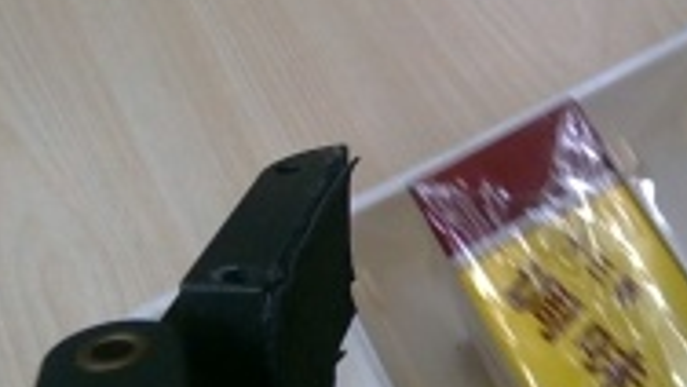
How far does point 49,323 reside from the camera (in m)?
0.23

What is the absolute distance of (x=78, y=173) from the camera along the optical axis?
247 mm

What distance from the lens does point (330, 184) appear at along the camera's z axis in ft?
0.31

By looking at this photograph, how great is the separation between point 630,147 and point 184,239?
12.8cm

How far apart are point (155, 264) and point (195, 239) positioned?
0.01 m

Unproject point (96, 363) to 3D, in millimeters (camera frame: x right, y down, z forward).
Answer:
(-20, 14, 70)

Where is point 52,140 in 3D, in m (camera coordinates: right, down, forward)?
(-0.085, -0.016, 0.252)

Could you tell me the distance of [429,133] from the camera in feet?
0.76

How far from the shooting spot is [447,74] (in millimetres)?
235

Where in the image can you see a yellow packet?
(623, 381)

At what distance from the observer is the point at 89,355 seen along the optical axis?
0.07 meters

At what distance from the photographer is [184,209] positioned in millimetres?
237

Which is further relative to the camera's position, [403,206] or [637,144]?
[637,144]

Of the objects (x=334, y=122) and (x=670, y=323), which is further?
(x=334, y=122)

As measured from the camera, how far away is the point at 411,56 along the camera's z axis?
0.785 ft

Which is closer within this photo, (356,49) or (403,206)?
(403,206)

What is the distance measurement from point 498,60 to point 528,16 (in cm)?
1.8

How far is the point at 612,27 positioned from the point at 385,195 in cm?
10.4
